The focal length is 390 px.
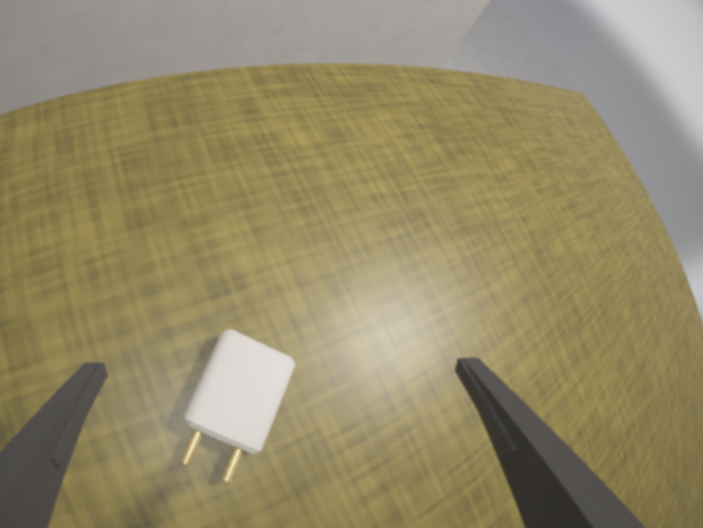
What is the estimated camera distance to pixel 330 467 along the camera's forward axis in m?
0.167

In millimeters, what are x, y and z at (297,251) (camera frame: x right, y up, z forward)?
(-29, 7, 206)

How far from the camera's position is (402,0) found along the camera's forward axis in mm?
609

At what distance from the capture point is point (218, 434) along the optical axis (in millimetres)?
141

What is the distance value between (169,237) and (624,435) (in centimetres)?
40.7

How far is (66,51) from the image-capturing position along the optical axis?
1.221ft

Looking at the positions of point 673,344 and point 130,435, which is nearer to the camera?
point 130,435

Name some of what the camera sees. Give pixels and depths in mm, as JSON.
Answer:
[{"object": "plug", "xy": [237, 396], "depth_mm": 150}]

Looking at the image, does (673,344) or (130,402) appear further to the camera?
(673,344)

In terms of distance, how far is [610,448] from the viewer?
10.35 inches

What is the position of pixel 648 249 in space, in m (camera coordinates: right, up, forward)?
(0.440, 0.024, 0.453)

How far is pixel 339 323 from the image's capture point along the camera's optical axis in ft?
0.656

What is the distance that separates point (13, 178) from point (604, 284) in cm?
49.2

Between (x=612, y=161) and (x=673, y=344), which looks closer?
(x=673, y=344)

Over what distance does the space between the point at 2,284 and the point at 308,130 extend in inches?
8.12

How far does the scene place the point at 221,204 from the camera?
198mm

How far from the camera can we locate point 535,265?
0.969ft

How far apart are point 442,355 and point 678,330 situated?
0.480 m
